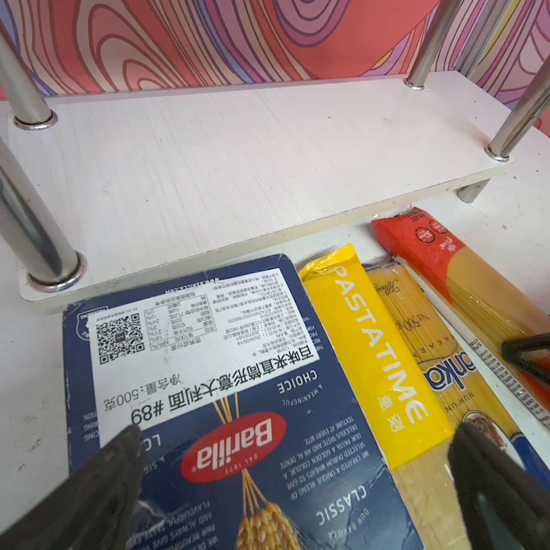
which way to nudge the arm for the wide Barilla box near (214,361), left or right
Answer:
left
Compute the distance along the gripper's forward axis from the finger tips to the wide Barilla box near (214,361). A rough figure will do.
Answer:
About 7 cm along the axis.
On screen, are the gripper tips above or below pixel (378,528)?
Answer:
In the photo, the gripper tips are above pixel (378,528).
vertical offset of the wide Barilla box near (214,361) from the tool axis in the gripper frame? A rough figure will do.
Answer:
The gripper should go 3 cm down.
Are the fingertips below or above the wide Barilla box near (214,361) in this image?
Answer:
The fingertips appear below the wide Barilla box near (214,361) in the image.
